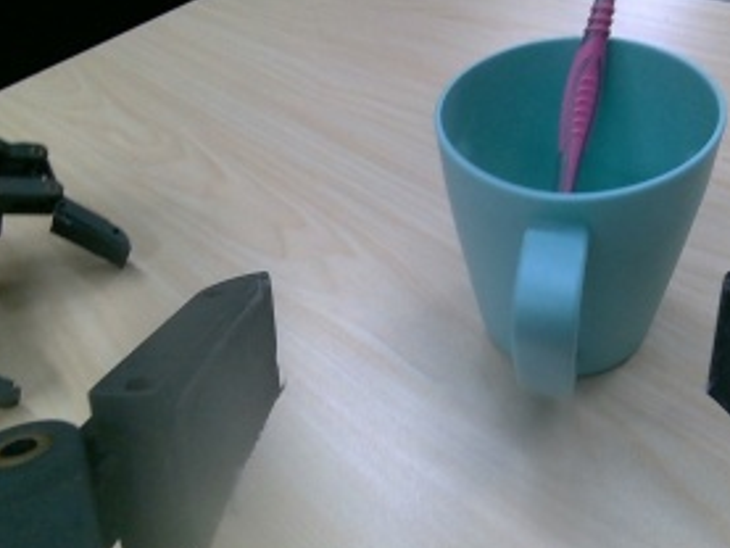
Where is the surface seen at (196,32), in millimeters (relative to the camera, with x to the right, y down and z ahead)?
(-149, -217, 535)

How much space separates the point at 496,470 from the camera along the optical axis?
20.0 cm

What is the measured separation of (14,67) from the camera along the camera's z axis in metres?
1.17

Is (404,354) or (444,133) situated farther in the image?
(404,354)

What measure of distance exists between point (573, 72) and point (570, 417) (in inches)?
4.94

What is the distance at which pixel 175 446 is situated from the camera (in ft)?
0.23

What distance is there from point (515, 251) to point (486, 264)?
0.067 ft

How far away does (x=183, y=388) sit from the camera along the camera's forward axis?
0.228 ft

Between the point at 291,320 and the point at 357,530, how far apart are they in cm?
10.4

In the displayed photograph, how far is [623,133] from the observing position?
8.12 inches

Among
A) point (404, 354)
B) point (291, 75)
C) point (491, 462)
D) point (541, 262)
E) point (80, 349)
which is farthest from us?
point (291, 75)

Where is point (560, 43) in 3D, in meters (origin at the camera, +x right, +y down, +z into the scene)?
(0.070, -0.083, 0.196)

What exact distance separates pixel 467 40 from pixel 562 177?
0.26 metres

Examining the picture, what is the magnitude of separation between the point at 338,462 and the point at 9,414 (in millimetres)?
154

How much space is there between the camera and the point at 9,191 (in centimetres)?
29.1

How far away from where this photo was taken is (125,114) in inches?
17.77

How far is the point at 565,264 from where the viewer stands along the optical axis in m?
0.14

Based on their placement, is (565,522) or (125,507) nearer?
(125,507)

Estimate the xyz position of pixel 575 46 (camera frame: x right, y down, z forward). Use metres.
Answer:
(0.075, -0.082, 0.196)

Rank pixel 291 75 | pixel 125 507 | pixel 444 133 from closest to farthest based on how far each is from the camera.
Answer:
pixel 125 507 → pixel 444 133 → pixel 291 75

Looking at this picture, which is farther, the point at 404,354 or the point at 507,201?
the point at 404,354

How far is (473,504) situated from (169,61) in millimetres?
446

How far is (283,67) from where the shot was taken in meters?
0.45
